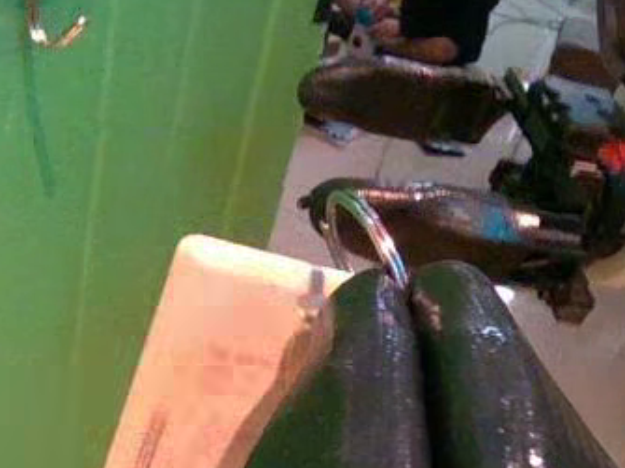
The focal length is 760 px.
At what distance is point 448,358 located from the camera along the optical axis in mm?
73

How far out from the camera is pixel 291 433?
0.217 feet

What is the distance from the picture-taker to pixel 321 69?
0.250 meters

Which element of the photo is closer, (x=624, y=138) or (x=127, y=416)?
(x=127, y=416)

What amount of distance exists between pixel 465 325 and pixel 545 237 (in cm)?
12.4

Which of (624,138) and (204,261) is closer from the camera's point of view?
(204,261)

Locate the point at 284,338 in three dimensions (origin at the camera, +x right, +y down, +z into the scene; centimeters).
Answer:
(-0.4, 1.6, 11.5)

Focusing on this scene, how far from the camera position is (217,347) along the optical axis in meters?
0.118

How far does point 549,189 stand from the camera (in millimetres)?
225

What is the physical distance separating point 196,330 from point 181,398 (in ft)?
0.036

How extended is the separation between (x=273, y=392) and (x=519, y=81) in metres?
0.174

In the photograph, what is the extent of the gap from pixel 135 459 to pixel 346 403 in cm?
6.8

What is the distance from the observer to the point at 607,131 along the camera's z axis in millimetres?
211

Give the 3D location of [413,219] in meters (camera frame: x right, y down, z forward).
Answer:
(0.025, -0.004, 0.185)

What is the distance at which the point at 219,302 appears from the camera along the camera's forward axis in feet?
0.383

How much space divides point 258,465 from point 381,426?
0.038 ft

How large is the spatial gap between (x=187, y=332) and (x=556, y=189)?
5.46 inches

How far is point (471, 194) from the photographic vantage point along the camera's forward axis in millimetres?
195

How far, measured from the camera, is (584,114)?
218mm

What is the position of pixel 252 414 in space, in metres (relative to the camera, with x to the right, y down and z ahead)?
(-0.009, 0.027, 0.116)
